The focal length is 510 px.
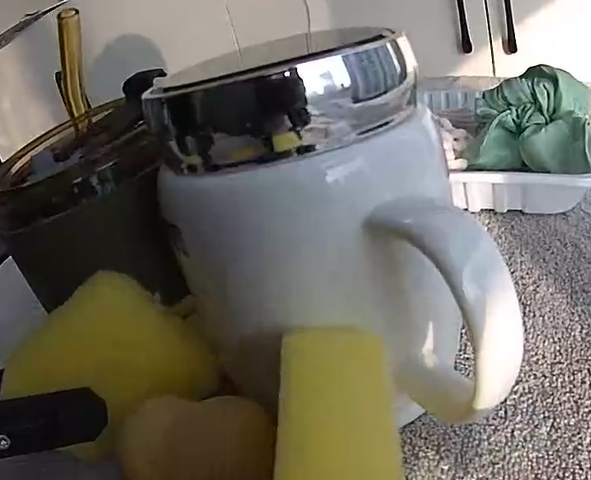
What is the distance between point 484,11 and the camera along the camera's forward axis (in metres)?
0.61

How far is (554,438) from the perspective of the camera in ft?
0.45

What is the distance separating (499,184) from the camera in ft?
0.80

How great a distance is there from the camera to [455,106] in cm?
40.4

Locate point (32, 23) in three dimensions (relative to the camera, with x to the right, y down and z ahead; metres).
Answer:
(-0.539, -0.497, 0.900)

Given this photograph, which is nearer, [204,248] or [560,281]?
[204,248]

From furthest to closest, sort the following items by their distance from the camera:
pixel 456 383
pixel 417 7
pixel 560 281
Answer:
1. pixel 417 7
2. pixel 560 281
3. pixel 456 383

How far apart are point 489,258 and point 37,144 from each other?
0.19 meters

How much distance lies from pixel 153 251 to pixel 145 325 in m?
0.03

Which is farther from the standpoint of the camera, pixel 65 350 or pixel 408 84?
pixel 65 350

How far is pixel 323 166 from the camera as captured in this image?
11.7cm

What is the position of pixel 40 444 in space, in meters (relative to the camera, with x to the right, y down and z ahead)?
(-0.084, 0.060, 0.139)

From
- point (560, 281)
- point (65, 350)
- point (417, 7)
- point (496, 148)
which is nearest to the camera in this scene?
point (65, 350)

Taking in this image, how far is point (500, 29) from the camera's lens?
614mm

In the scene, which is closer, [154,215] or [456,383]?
[456,383]

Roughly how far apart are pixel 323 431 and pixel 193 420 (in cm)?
5.3

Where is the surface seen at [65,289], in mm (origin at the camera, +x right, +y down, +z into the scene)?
(-83, 14, 171)

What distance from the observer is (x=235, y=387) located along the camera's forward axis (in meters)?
0.16

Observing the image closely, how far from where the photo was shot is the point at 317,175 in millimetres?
117

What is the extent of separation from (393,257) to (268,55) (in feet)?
0.20

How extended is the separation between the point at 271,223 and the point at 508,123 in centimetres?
22.8

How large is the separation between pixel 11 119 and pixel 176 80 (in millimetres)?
1166

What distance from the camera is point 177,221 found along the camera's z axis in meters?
0.14
